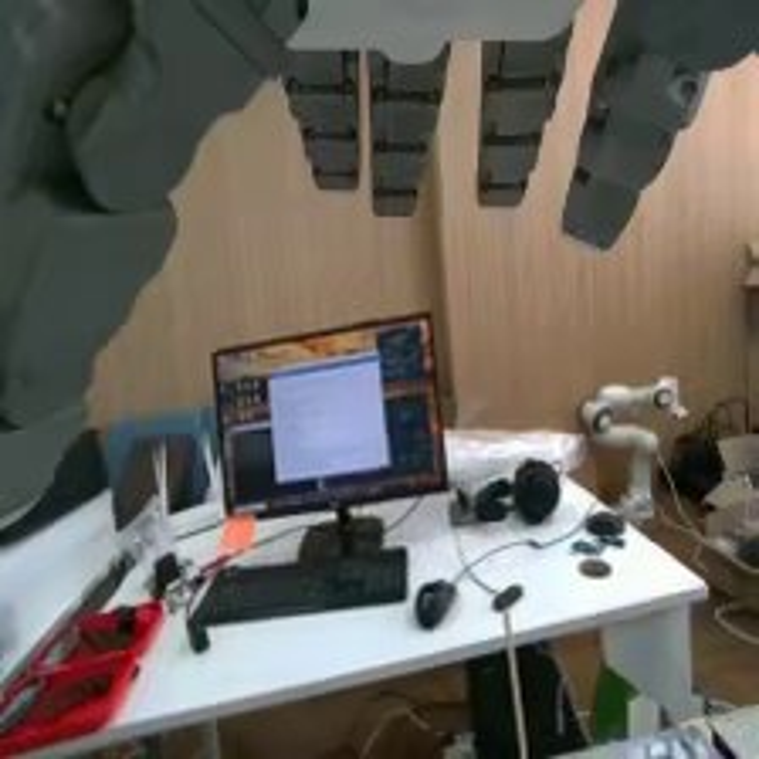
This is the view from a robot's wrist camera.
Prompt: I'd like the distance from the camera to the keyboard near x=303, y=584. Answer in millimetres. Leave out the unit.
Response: 961

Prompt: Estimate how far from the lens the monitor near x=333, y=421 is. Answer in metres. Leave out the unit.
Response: 1.096

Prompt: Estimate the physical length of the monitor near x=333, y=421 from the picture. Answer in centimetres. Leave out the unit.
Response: 52.5

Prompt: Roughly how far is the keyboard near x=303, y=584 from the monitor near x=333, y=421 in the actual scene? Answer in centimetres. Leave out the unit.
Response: 28.4

